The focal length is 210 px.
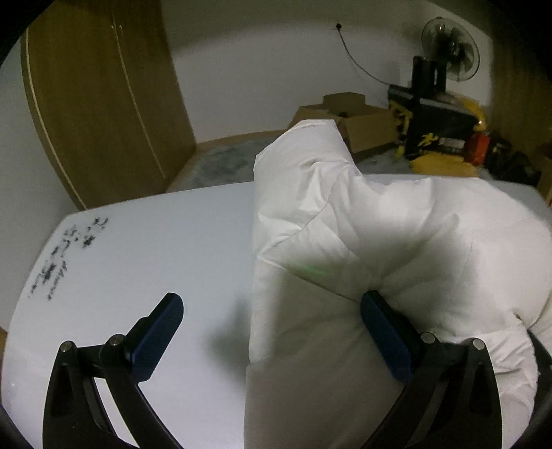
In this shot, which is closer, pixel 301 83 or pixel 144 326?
pixel 144 326

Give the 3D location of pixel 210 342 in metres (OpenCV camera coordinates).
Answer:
(-0.056, 0.102, 0.175)

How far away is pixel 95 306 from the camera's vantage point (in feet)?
0.640

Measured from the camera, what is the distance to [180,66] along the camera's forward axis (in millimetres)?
1027

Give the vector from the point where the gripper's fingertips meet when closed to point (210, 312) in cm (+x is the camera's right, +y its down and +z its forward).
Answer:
(-6.1, 4.5, 6.6)

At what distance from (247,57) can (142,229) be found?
4.416 ft

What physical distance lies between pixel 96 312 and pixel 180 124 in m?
1.390

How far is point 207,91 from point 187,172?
0.607 m

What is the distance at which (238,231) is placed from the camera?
10.54 inches

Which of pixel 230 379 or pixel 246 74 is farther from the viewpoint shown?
pixel 246 74

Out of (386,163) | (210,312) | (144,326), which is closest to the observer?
(144,326)

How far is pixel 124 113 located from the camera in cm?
69.3

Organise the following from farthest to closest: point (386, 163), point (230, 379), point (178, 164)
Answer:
1. point (178, 164)
2. point (386, 163)
3. point (230, 379)

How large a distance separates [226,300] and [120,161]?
0.877 meters

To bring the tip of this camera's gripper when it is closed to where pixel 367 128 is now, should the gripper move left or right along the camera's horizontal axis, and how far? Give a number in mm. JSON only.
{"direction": "right", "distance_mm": 461}

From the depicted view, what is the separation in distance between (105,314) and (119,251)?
4.02 inches

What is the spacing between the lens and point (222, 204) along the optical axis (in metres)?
0.307

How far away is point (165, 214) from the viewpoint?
0.304m

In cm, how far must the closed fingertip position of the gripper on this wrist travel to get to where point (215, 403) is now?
11.8

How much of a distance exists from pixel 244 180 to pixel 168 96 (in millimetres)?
813

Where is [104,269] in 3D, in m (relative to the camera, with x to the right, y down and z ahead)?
(-0.245, 0.053, 0.238)

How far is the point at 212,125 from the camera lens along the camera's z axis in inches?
53.99

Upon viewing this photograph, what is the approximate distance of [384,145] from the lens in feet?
3.383

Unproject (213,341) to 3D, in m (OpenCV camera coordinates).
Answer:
(-0.054, 0.101, 0.176)

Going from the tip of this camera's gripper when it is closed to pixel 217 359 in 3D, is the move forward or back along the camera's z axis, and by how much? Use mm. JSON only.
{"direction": "forward", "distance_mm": 32}

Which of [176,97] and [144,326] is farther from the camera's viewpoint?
[176,97]

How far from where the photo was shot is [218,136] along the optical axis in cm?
143.4
